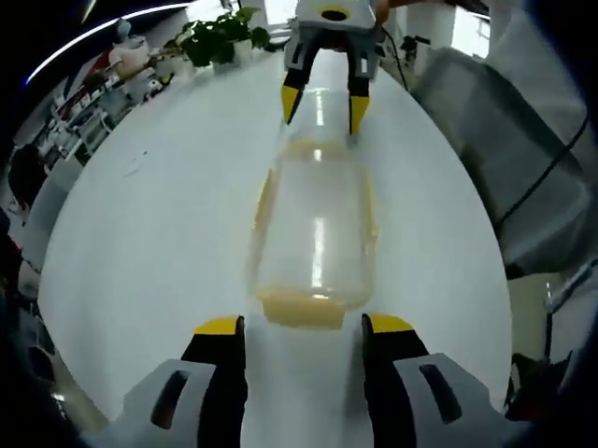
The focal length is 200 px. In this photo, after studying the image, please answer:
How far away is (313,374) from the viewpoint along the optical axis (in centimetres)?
12.1

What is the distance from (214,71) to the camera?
0.594 meters

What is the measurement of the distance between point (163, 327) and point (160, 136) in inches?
15.71

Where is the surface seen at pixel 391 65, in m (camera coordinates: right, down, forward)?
(1.755, -3.202, 2.729)

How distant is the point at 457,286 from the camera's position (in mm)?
144

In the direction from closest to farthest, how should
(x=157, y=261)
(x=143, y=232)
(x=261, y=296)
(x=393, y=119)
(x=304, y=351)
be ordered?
(x=304, y=351)
(x=261, y=296)
(x=157, y=261)
(x=143, y=232)
(x=393, y=119)

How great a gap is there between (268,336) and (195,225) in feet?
0.461

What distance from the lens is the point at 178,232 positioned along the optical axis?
0.194 metres

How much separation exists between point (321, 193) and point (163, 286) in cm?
19.7

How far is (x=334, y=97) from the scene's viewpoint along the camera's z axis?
0.329m

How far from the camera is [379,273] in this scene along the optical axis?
0.525 ft

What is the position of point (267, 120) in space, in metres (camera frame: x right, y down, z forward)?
(-0.060, -0.172, 0.293)

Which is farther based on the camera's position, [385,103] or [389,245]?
[385,103]

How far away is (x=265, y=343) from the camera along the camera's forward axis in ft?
0.447

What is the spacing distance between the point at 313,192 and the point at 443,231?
5.86 inches

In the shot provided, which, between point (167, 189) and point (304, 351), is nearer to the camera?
point (304, 351)

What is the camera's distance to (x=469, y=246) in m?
0.162

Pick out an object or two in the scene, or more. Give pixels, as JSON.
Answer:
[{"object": "potted plant", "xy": [217, 38]}]
